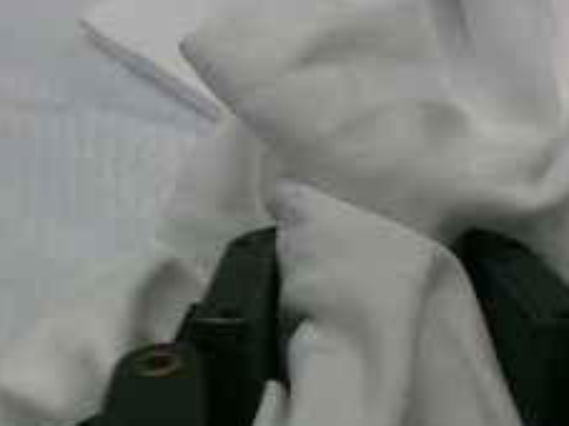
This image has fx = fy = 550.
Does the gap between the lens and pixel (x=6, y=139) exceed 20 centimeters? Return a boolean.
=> false
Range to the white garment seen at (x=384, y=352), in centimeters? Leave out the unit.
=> 7.3
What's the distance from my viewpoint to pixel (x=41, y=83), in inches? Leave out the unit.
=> 7.4
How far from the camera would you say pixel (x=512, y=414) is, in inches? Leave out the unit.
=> 2.9
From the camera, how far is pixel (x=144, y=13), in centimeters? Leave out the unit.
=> 20.9
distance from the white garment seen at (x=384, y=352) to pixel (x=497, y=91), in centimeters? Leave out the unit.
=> 6.3
